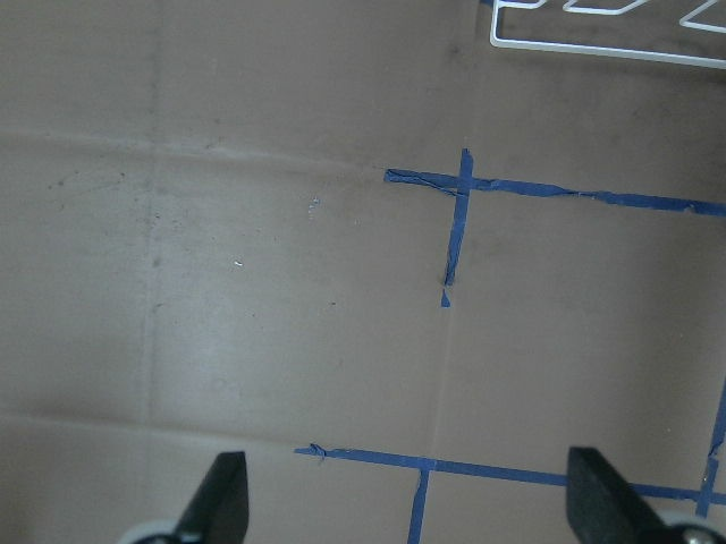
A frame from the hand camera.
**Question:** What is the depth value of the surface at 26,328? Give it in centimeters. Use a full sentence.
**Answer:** From where the picture was taken, the surface at 26,328 is about 45.4 centimeters away.

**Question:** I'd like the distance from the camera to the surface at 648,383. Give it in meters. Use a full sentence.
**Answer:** Looking through the camera, the surface at 648,383 is about 0.435 meters away.

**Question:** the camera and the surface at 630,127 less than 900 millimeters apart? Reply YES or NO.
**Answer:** YES

